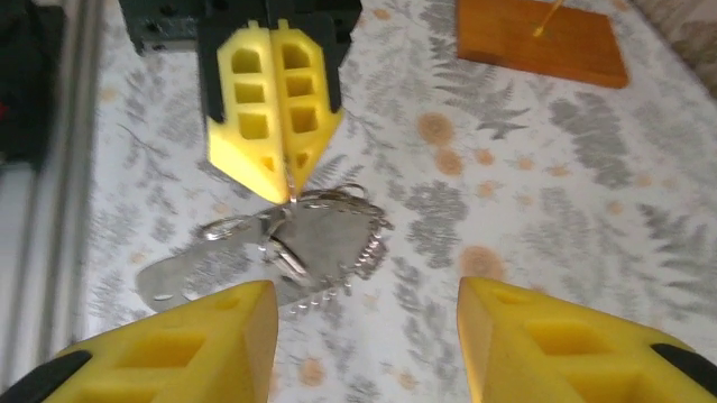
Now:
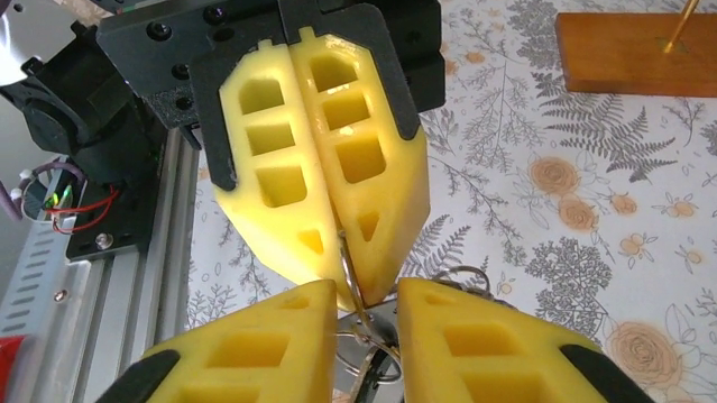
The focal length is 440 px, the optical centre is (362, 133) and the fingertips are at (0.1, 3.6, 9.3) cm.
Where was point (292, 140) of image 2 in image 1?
[263, 98]
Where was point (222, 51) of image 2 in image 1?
[221, 19]
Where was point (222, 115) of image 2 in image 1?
[218, 69]
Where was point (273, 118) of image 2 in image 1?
[253, 80]
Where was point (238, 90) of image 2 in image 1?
[231, 54]
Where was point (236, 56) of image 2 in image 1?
[231, 28]
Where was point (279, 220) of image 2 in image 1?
[250, 148]
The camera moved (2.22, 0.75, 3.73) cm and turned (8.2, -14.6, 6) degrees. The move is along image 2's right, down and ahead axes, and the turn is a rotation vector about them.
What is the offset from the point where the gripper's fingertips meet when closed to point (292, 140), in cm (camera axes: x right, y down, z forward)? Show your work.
Same point in image 1: (263, 98)
Lens distortion: small
Corrected for the turn = (263, 98) rotated by (-8.2, 14.6, -6) degrees = (377, 166)
Parallax in x = 377 - 292 = 85 px
Pixels from centre = 377 - 362 = 15 px
Depth = (focal length * move right - pixels from centre * move ahead) / parallax = (440 * 2.22 - 15 * 3.73) / 85 = (976.8 - 55.95) / 85 = 920.85 / 85 = 10.8 cm
Right of the camera = (x - centre x) * depth / focal length = (292 - 362) * 10.8 / 440 = -1.7 cm
Down from the camera = (y - centre y) * depth / focal length = (140 - 133) * 10.8 / 440 = 0.2 cm
Offset = (right, down, depth) - fingertips = (-1.7, 0.2, 10.8) - (0.1, 3.6, 9.3) = (-1.8, -3.4, 1.5) cm
Between the fingers? no
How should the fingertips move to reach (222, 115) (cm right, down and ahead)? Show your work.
Same point in image 1: (218, 69)
Lens distortion: small
Corrected for the turn = (218, 69) rotated by (-8.2, 14.6, -6) degrees = (333, 143)
Parallax in x = 333 - 222 = 111 px
Pixels from centre = 333 - 362 = -29 px
Depth = (focal length * move right - pixels from centre * move ahead) / parallax = (440 * 2.22 - (-29) * 3.73) / 111 = (976.8 - (-108.17)) / 111 = 1084.97 / 111 = 9.8 cm
Right of the camera = (x - centre x) * depth / focal length = (222 - 362) * 9.8 / 440 = -3.1 cm
Down from the camera = (y - centre y) * depth / focal length = (115 - 133) * 9.8 / 440 = -0.4 cm
Offset = (right, down, depth) - fingertips = (-3.1, -0.4, 9.8) - (0.1, 3.6, 9.3) = (-3.2, -4.0, 0.5) cm
Between the fingers? no
